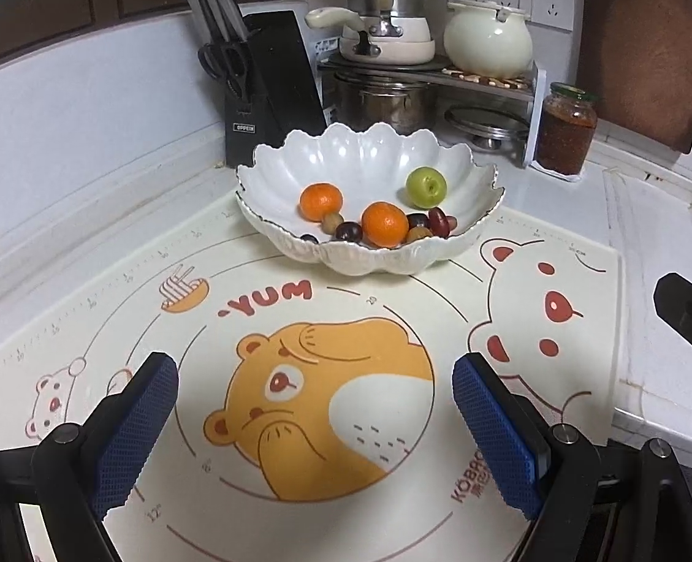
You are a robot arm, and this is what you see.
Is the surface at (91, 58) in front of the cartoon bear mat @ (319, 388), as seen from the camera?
no

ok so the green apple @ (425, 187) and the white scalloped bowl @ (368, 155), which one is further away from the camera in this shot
white scalloped bowl

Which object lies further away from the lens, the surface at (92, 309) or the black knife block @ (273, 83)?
black knife block @ (273, 83)

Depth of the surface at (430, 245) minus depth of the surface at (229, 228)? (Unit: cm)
-13.4

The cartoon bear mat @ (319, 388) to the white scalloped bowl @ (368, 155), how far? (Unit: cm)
33.5

